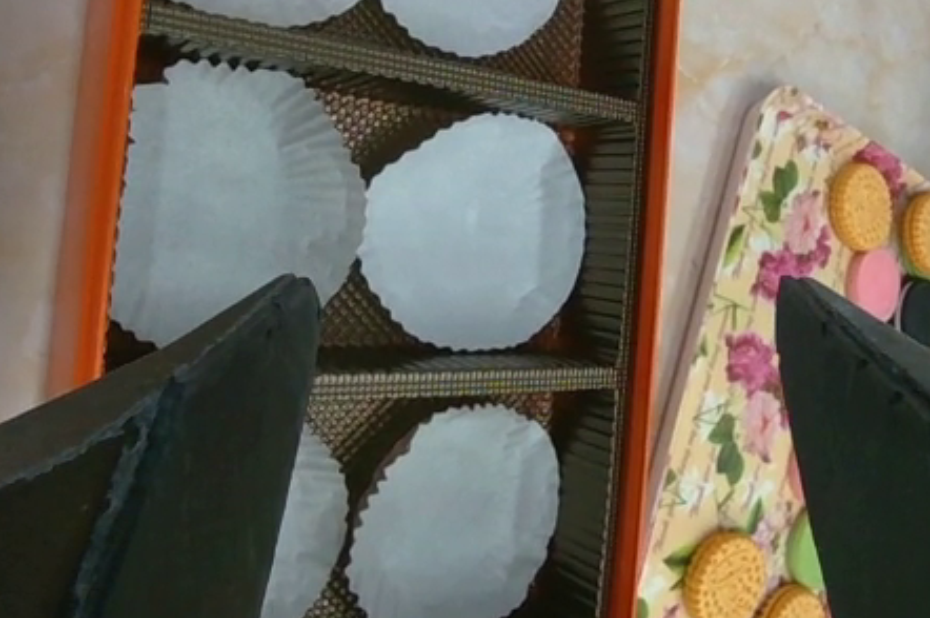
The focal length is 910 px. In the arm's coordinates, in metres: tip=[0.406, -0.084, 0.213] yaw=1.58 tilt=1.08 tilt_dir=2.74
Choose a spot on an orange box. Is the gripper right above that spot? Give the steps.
Orange box: pixel (91, 209)
Going straight down, the gripper lands at: (203, 268)
Offset right in the image ≈ -0.043 m
Offset up in the image ≈ 0.017 m
Image right, in the arm's axes = (cos(yaw), sin(yaw)) = (cos(1.58), sin(1.58)) = (-0.009, 1.000)
Image up, in the arm's axes = (-sin(yaw), cos(yaw)) = (-1.000, -0.009)
Move = offset right * image right + offset up * image up = -0.043 * (-0.009, 1.000) + 0.017 * (-1.000, -0.009) = (-0.017, -0.043) m
Goal = tip + move = (0.406, -0.084) + (-0.017, -0.043) = (0.389, -0.127) m
Length of the move = sqrt((-0.017)^2 + (-0.043)^2) = 0.046 m
Lined up (within 0.02 m)? 0.046 >= 0.02, so no
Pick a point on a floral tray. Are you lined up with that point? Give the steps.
Floral tray: pixel (729, 482)
Going straight down, the gripper lands at: (203, 268)
Offset right in the image ≈ 0.262 m
Offset up in the image ≈ -0.108 m
Image right, in the arm's axes = (cos(yaw), sin(yaw)) = (cos(1.58), sin(1.58)) = (-0.009, 1.000)
Image up, in the arm's axes = (-sin(yaw), cos(yaw)) = (-1.000, -0.009)
Move = offset right * image right + offset up * image up = 0.262 * (-0.009, 1.000) + (-0.108) * (-1.000, -0.009) = (0.106, 0.263) m
Goal = tip + move = (0.406, -0.084) + (0.106, 0.263) = (0.512, 0.179) m
Length of the move = sqrt(0.106^2 + 0.263^2) = 0.284 m
Lined up (within 0.02 m)? 0.284 >= 0.02, so no
